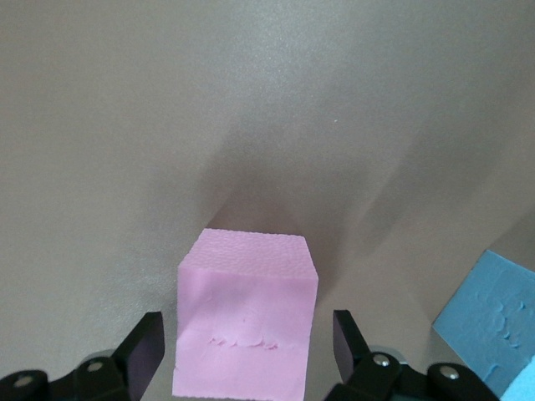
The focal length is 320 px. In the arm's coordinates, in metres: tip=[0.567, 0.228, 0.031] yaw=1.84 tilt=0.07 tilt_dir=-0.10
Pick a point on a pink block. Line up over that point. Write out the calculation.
Pink block: at (247, 321)
Spot straight below the gripper: (248, 319)
Error right in the image ~ 0.001 m
Error up in the image ~ 0.012 m
Image right, in the arm's axes = (cos(yaw), sin(yaw)) = (cos(1.84), sin(1.84)) = (-0.266, 0.964)
Image up, in the arm's axes = (-sin(yaw), cos(yaw)) = (-0.964, -0.266)
Move = error right * image right + error up * image up = 0.001 * (-0.266, 0.964) + 0.012 * (-0.964, -0.266) = (-0.012, -0.002) m
Goal = tip + move = (0.567, 0.228) + (-0.012, -0.002) = (0.555, 0.226) m
Distance to move = sqrt((-0.012)**2 + (-0.002)**2) = 0.012 m
Already lined up (within 0.02 m)? 0.012 < 0.02, so yes
